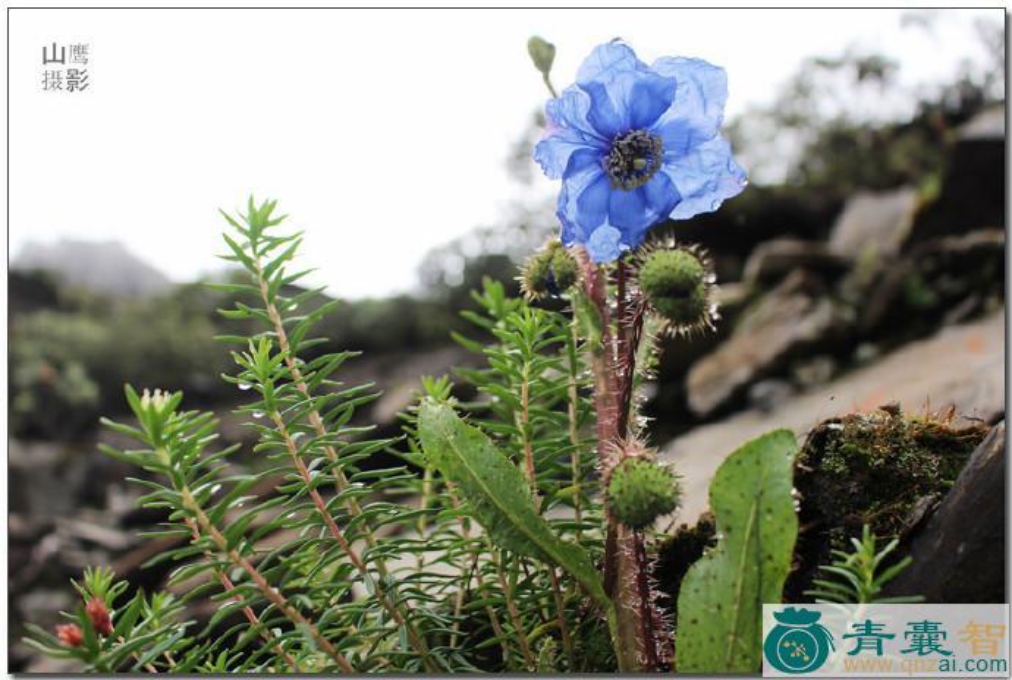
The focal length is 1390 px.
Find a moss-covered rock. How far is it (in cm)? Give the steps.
Location: (873, 479)
Edges: (786, 585), (984, 424)
Apparent size = √((984 - 786)² + (585 - 424)²) = 255 px
True size ≈ 14.0 cm
Distance from the camera = focal length · true size / apparent size = 1390 · 14.0 / 255 = 76.3 cm
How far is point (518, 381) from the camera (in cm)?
78.4
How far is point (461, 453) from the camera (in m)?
0.716
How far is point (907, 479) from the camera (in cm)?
76.0
